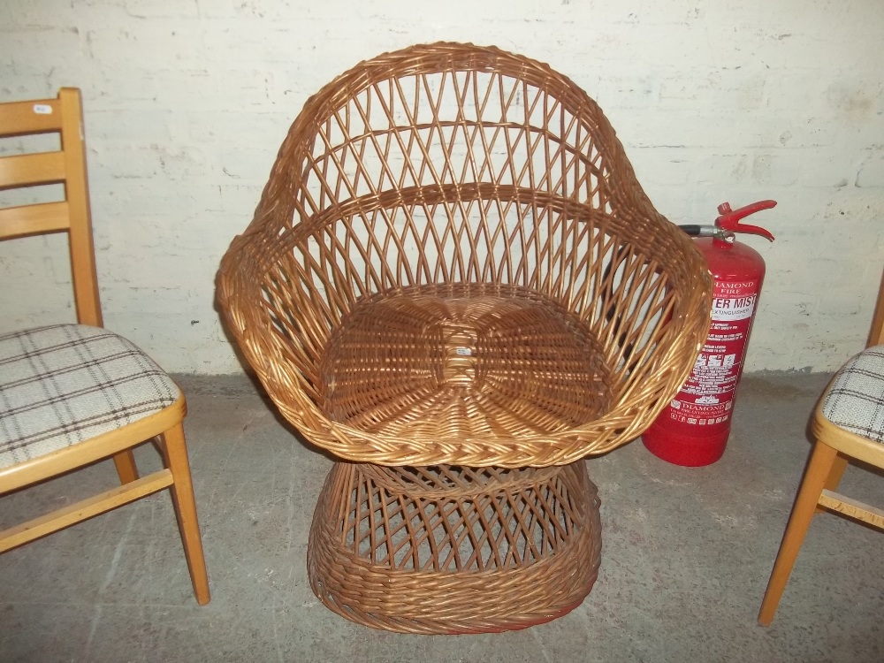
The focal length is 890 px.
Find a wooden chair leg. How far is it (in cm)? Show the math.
Position in the image: (797, 526)
Edge pixels: (762, 625), (827, 446)
Size in pixels = √((827 − 762)² + (625 − 446)²) = 190 px
Actual size ≈ 26.8 cm
Depth = focal length × actual size / size in pixels = 890 × 26.8 / 190 = 125.5 cm
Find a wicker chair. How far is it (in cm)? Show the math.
Position in the image: (461, 331)
Edge pixels: (453, 43), (466, 631)
Size in pixels = √((466 − 453)² + (631 − 43)²) = 588 px
Actual size ≈ 90.6 cm
Depth = focal length × actual size / size in pixels = 890 × 90.6 / 588 = 137.1 cm
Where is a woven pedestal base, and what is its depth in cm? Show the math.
Position in the image: (453, 546)
Edge pixels: (308, 549), (599, 541)
Size in pixels = √((599 − 308)² + (549 − 541)²) = 291 px
Actual size ≈ 42.6 cm
Depth = focal length × actual size / size in pixels = 890 × 42.6 / 291 = 130.3 cm
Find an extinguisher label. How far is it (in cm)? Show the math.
Position in the image: (718, 358)
Edge pixels: (695, 423), (744, 282)
Size in pixels = √((744 − 695)² + (423 − 282)²) = 149 px
Actual size ≈ 25.4 cm
Depth = focal length × actual size / size in pixels = 890 × 25.4 / 149 = 151.7 cm
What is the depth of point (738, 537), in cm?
145.4
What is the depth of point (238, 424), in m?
1.71
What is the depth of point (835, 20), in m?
1.53
